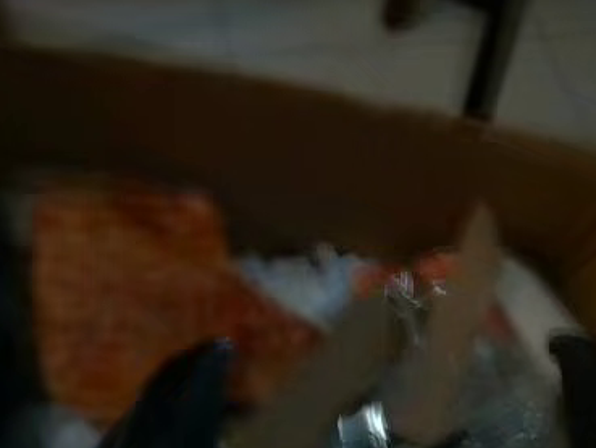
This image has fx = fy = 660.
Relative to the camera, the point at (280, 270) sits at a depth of 14 inches.
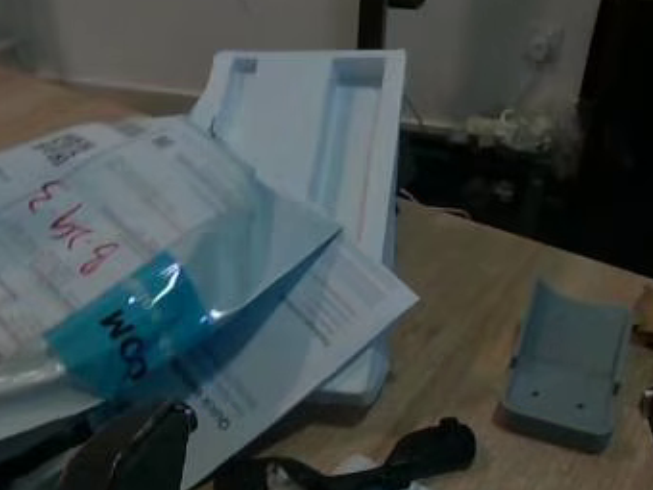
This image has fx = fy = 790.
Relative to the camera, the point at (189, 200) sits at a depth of 13 inches.
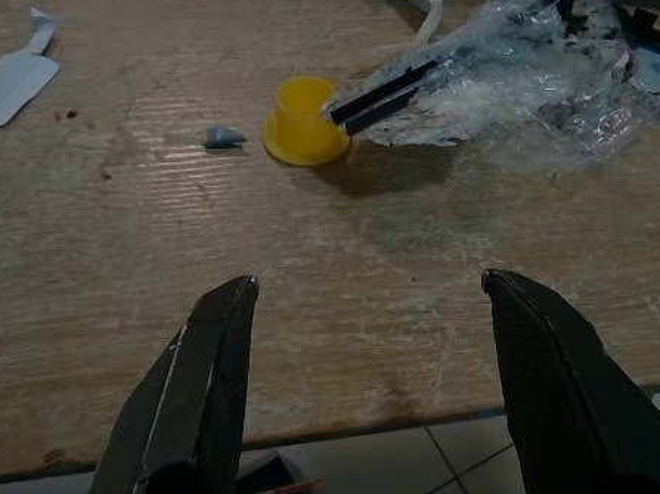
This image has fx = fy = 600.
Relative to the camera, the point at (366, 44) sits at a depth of 10 inches.
